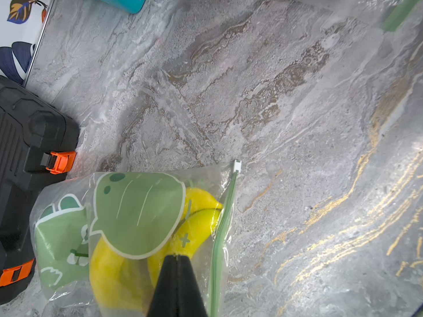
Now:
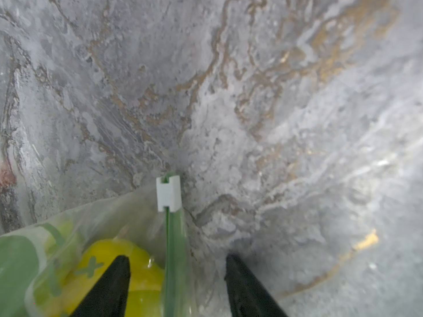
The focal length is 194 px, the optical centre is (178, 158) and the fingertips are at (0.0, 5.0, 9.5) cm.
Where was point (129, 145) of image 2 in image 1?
[198, 141]
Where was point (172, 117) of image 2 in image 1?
[218, 131]
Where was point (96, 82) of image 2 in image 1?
[189, 117]
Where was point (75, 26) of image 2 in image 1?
[185, 97]
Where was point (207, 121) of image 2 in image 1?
[231, 133]
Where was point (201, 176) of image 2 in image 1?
[227, 153]
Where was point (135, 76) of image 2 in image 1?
[206, 117]
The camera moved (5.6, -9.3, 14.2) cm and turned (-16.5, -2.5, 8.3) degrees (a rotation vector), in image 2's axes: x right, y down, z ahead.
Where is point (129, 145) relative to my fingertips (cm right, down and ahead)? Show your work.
In image 1: (198, 141)
Lens distortion: small
Without the rotation = (198, 141) rotated by (16.5, 2.5, -8.3) degrees = (201, 78)
Disparity in x = 201 - 129 = 72 px
Pixels from centre = 201 - 178 = 23 px
Depth = (focal length × move right - pixels from centre × move ahead) / disparity = (194 × 5.6 - 23 × 14.2) / 72 = (1086.4 - 326.6) / 72 = 759.8 / 72 = 10.6 cm
Right of the camera = (x - centre x) × depth / focal length = (129 - 178) × 10.6 / 194 = -2.7 cm
Down from the camera = (y - centre y) × depth / focal length = (145 - 158) × 10.6 / 194 = -0.7 cm
From the fingertips = (right, down, depth) - fingertips = (-2.7, -0.7, 10.6) - (0.0, 5.0, 9.5) = (-2.7, -5.7, 1.1) cm
Is that point where the fingertips would close? no
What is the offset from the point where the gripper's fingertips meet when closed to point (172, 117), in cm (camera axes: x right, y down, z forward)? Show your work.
In image 1: (218, 131)
Lens distortion: small, but non-square pixels can throw off triangulation
Estimated depth ≈ 8.8 cm
Right of the camera ≈ -0.3 cm
Down from the camera ≈ -1.7 cm
From the fingertips = (right, down, depth) - fingertips = (-0.3, -1.7, 8.8) - (0.0, 5.0, 9.5) = (-0.3, -6.7, -0.7) cm
Is that point where the fingertips would close? no
